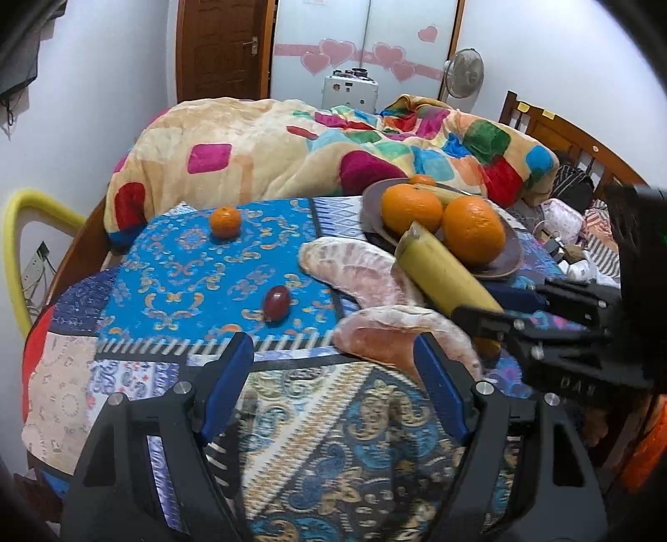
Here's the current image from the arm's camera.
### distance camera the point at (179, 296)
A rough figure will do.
18 cm

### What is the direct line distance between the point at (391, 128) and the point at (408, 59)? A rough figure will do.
131 cm

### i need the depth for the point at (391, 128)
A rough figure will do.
92 cm

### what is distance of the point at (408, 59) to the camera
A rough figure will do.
150 cm

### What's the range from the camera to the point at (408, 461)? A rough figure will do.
11 cm

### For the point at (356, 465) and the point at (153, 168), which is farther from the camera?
the point at (153, 168)

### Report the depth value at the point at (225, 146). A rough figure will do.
45 cm

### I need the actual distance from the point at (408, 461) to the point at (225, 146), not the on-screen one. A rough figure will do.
57 cm

